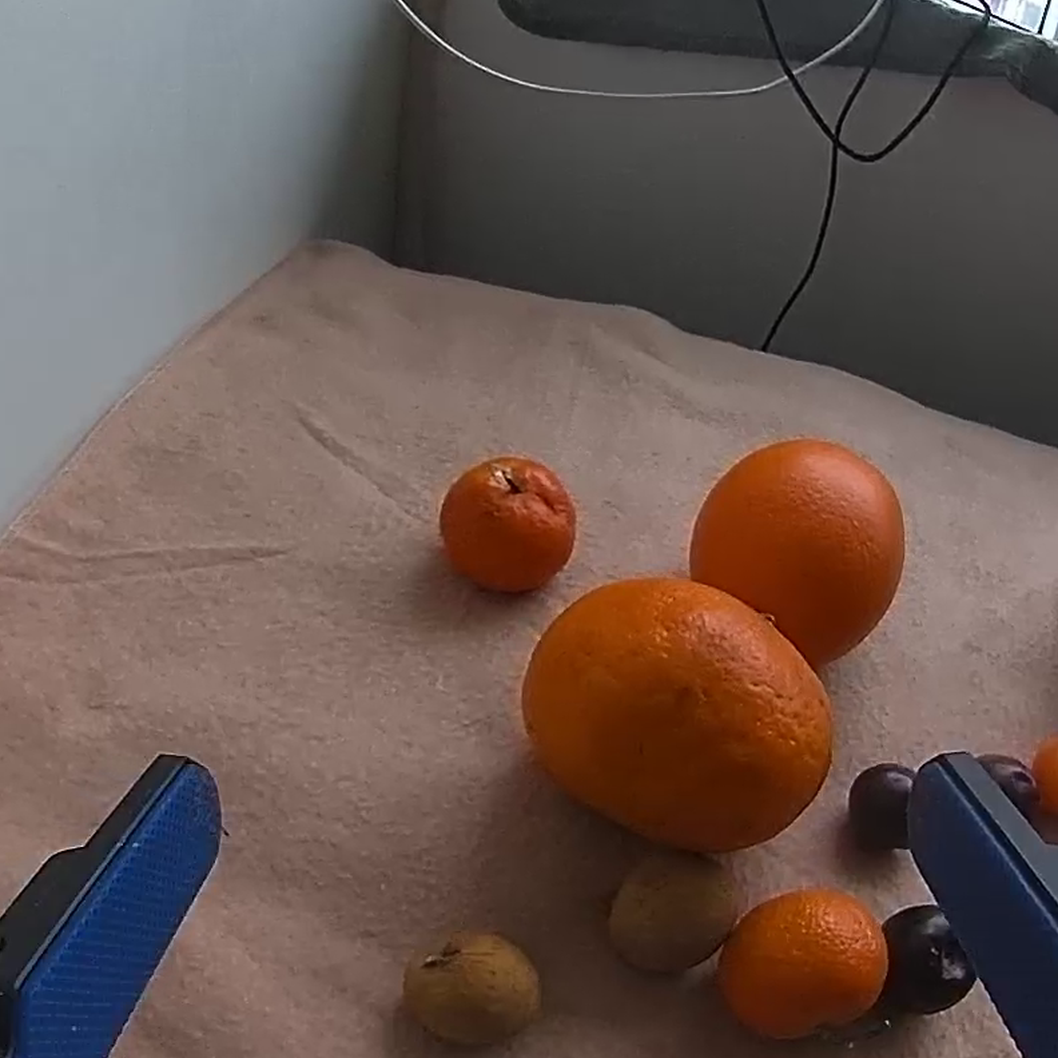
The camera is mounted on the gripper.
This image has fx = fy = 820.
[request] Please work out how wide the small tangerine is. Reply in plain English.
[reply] To fit around the small tangerine, the fingers should spread 0.041 m.
